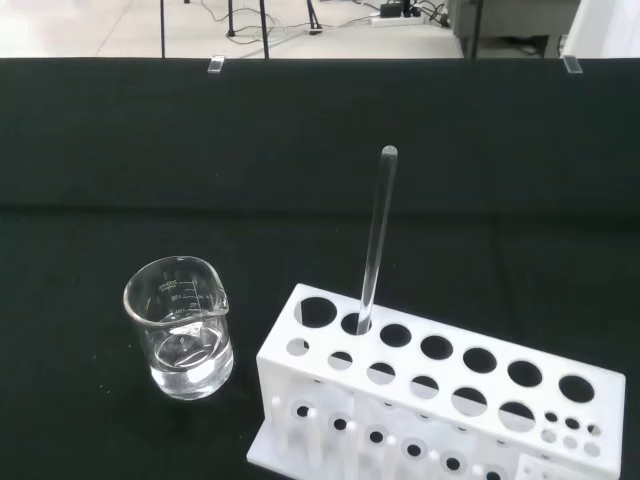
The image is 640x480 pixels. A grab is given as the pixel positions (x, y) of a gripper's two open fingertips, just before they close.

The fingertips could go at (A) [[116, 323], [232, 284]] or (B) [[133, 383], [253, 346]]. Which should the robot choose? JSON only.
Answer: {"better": "A", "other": "slips"}

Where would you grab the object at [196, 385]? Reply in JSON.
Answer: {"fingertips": [[118, 334], [238, 297]]}

